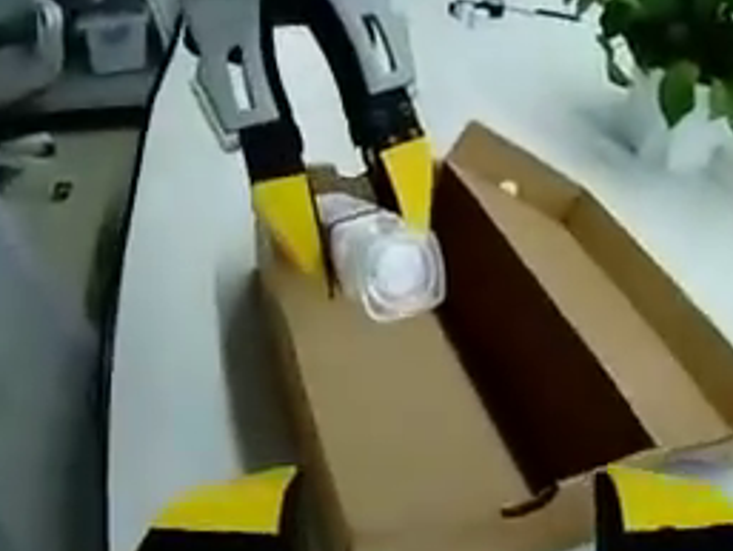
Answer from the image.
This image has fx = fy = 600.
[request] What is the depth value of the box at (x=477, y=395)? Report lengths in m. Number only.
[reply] 0.39
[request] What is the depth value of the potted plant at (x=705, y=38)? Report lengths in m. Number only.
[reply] 0.55
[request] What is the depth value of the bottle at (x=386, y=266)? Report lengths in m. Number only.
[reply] 0.19
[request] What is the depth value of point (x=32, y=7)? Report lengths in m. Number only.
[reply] 1.62
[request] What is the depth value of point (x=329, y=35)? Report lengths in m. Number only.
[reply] 0.23
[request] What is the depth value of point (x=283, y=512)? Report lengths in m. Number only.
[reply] 0.10
